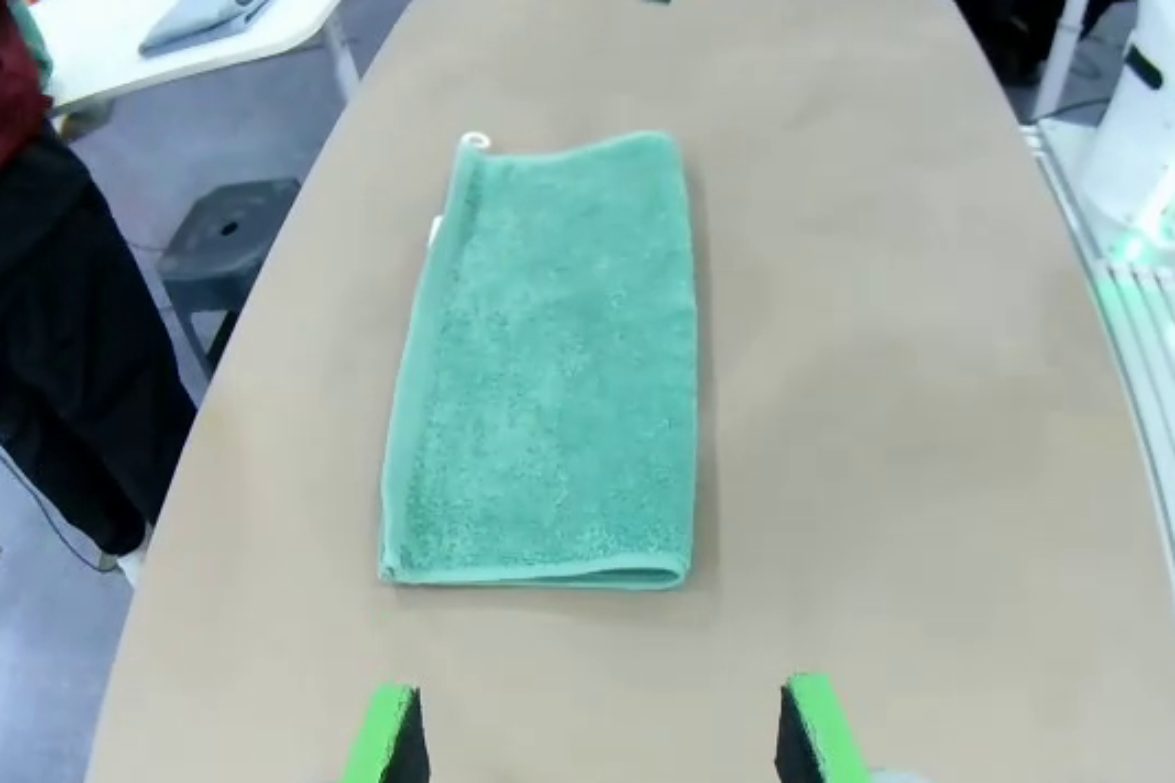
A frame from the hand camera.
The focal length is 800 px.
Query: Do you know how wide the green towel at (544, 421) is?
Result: 6.8 in
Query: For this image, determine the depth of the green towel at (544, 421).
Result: 17.3 in
